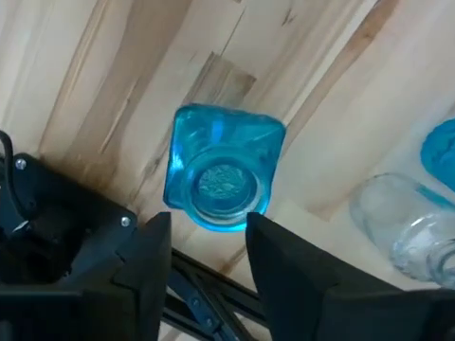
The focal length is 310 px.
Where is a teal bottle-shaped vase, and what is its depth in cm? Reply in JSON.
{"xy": [226, 142], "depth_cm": 16.2}
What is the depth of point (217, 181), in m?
0.152
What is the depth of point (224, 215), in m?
0.154
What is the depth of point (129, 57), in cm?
25.6
